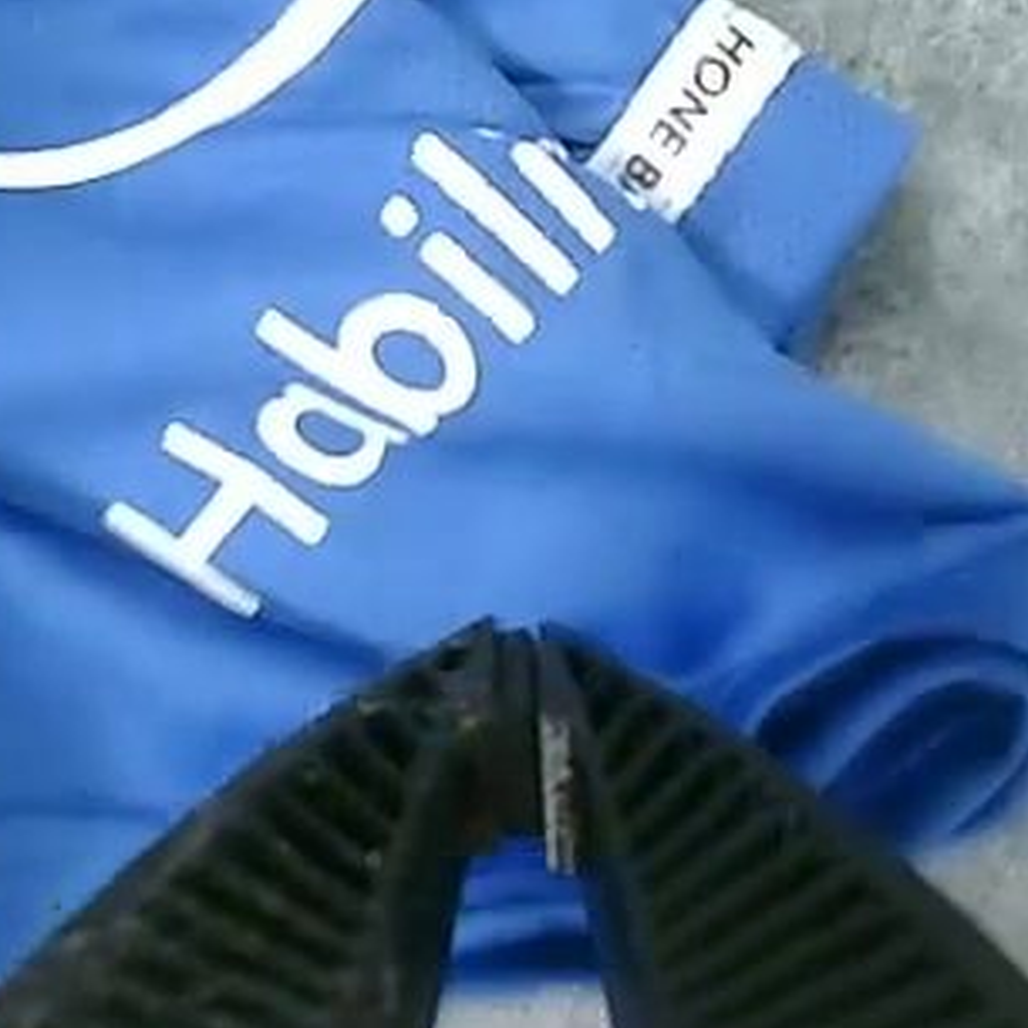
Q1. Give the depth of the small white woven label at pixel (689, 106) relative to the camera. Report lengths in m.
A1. It's roughly 0.150 metres from the lens.

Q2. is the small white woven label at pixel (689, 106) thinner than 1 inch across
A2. yes

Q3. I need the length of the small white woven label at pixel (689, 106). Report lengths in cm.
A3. Roughly 2.1 centimetres at its longest.

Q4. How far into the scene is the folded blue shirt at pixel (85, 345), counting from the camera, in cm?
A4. I'd estimate 14.6 centimetres.

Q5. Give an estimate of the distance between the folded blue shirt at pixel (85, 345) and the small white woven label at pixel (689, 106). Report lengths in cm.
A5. approx 6.2 centimetres

